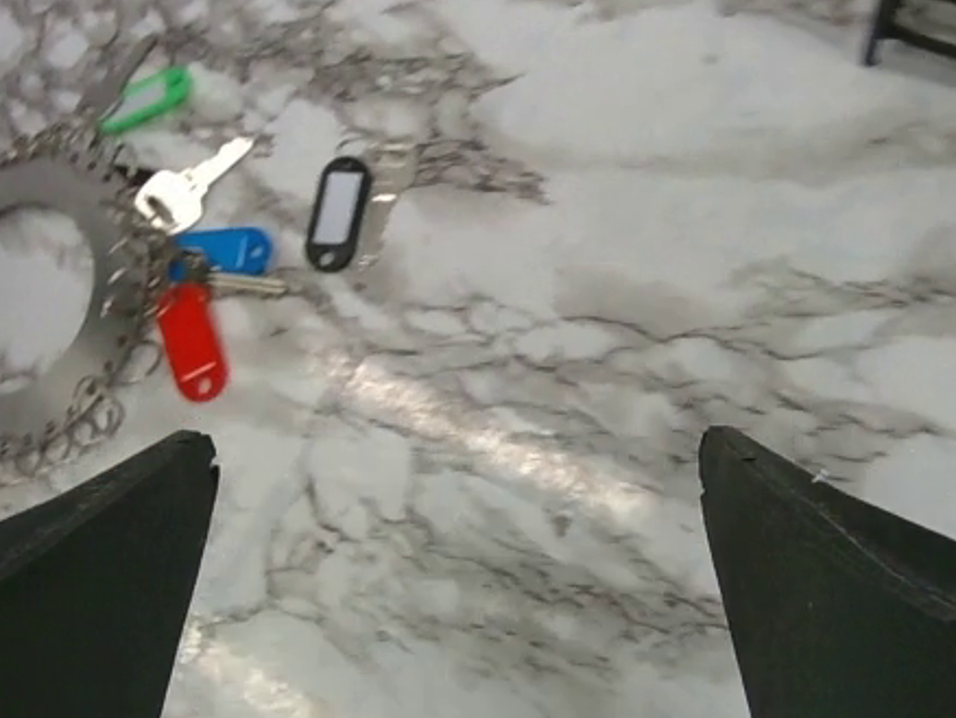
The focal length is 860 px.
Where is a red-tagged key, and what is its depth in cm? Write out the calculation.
Position in the image: (197, 359)
Edge pixels: (178, 284), (206, 400)
Size in pixels = √((206 − 178)² + (400 − 284)²) = 119 px
Physical size ≈ 4.9 cm
Distance from the camera = focal length × physical size ÷ size in pixels = 860 × 4.9 ÷ 119 = 35.4 cm
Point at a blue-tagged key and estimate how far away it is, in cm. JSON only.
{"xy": [241, 249], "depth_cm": 34.1}
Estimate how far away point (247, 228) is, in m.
0.344
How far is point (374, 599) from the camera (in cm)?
28.9
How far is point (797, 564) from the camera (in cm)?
10.2
